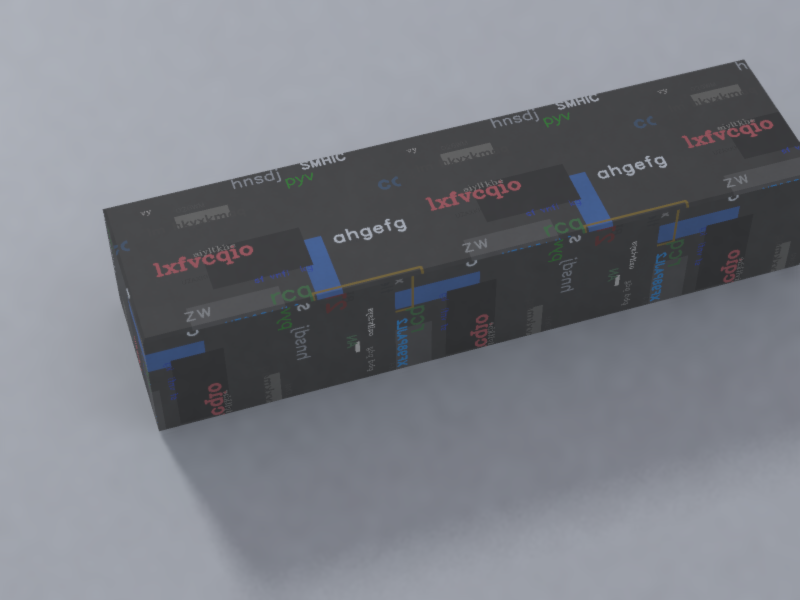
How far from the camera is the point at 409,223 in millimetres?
454

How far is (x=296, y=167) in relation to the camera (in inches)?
18.40

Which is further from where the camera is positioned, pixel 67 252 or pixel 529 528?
pixel 67 252

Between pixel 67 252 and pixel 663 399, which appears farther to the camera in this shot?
pixel 67 252

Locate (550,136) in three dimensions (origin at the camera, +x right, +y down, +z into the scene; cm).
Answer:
(4.0, -4.3, 47.4)

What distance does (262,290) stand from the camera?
440mm

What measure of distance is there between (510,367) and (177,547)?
3.92 inches

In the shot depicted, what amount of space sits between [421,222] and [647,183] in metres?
0.060

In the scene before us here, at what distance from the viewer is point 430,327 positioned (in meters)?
0.461

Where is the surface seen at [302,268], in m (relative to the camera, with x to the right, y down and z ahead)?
(-0.024, -0.008, 0.444)

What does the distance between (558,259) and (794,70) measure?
5.21 inches

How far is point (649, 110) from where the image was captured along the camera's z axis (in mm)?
480

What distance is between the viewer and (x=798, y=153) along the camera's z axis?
469mm

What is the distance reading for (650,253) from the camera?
46.7cm

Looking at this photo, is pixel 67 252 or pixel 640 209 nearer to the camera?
pixel 640 209

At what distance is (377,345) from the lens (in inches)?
18.09

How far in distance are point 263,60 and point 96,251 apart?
0.293ft
